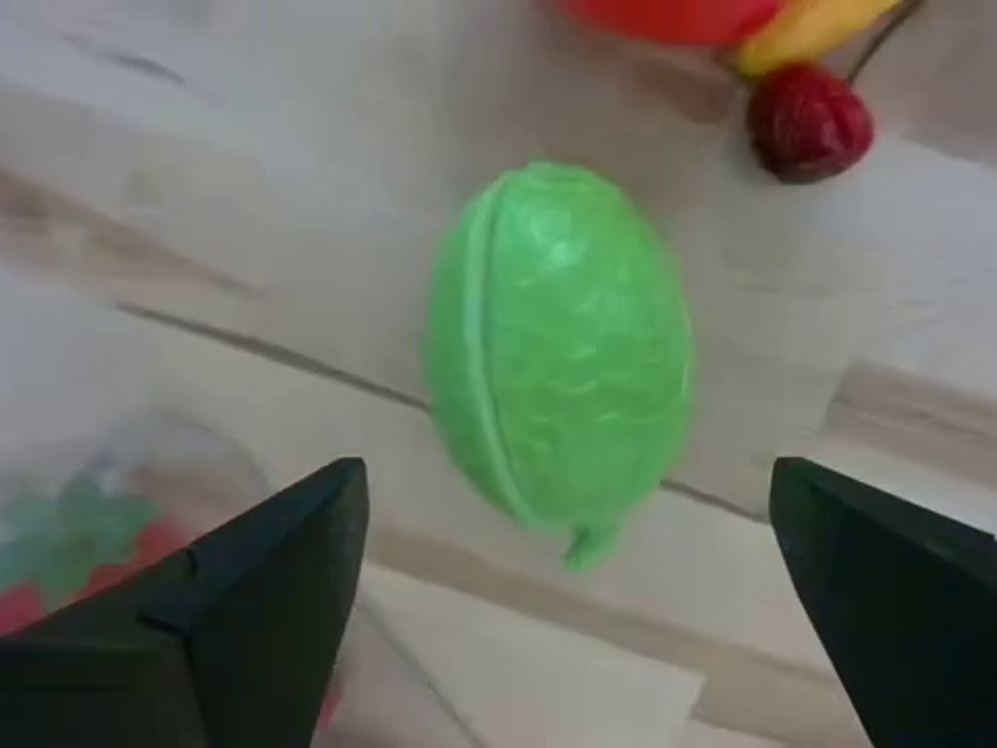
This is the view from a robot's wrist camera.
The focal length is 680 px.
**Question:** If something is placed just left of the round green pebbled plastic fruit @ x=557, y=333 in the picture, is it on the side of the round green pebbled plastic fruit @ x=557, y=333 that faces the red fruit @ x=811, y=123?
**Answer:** no

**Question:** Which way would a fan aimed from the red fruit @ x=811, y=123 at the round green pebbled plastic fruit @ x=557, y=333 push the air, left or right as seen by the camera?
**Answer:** left

